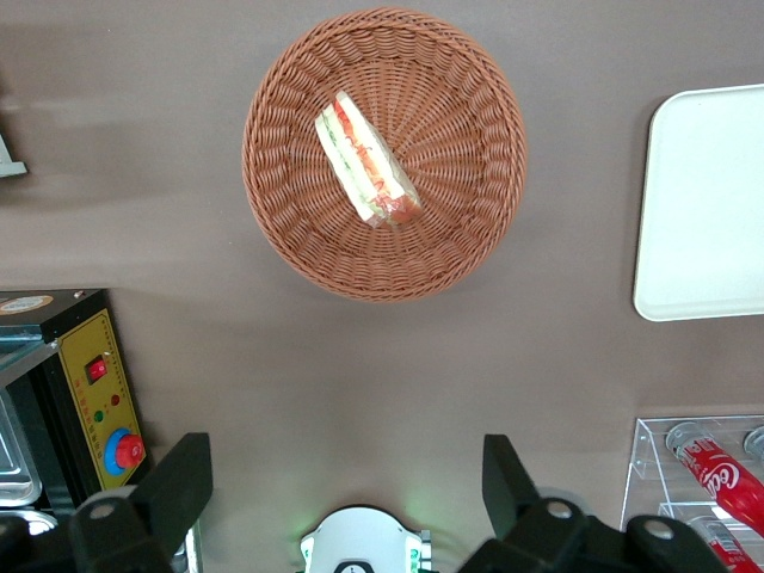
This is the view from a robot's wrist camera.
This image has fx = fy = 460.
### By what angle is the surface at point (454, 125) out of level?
4°

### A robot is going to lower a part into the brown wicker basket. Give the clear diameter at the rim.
27.3 cm

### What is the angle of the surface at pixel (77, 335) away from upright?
2°

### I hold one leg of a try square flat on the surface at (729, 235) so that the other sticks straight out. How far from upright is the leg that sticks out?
1°

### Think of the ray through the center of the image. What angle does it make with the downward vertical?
19°

